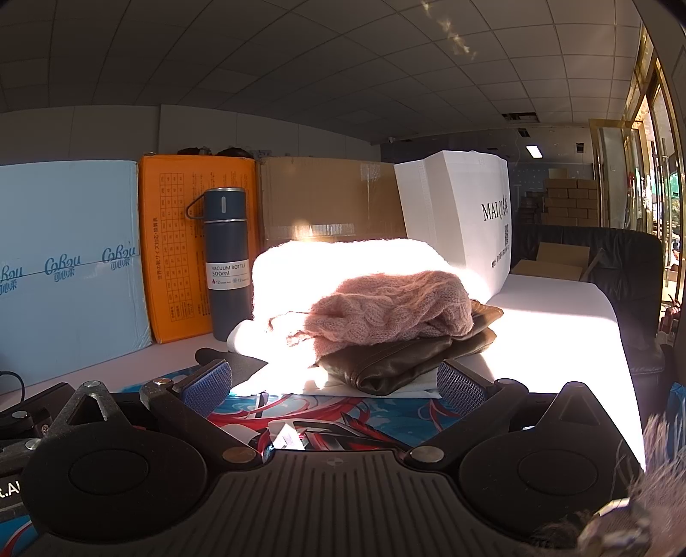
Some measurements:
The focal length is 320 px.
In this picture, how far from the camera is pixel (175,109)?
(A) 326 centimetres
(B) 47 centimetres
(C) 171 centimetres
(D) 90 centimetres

(A) 326 centimetres

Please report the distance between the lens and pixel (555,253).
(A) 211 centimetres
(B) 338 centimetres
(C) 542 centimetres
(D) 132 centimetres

(D) 132 centimetres

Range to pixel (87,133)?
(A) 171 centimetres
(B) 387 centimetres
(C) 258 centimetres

(C) 258 centimetres

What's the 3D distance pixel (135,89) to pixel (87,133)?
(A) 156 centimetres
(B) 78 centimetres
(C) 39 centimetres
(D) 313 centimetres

(B) 78 centimetres

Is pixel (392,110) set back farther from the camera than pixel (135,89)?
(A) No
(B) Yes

(B) Yes

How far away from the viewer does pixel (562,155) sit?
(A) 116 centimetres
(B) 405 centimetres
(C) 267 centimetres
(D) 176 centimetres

(B) 405 centimetres

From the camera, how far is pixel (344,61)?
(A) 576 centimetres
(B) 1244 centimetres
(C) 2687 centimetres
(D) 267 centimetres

(D) 267 centimetres

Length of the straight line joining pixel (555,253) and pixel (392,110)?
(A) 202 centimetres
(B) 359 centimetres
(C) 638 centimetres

(B) 359 centimetres

